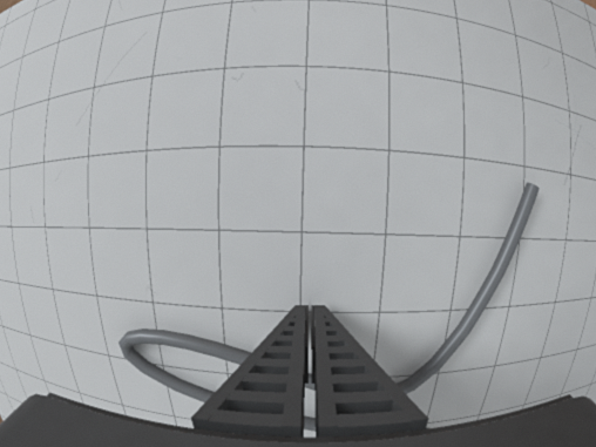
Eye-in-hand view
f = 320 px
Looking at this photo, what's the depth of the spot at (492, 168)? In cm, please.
Somewhere near 11.5 centimeters.

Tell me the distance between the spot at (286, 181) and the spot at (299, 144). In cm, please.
Approximately 1.5 centimeters.

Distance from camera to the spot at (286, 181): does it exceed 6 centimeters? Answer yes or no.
yes

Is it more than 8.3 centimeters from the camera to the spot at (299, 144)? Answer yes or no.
yes

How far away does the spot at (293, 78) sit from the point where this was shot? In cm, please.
Its depth is about 11.4 centimeters.

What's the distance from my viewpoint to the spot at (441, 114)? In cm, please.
Close to 11.4 centimeters.

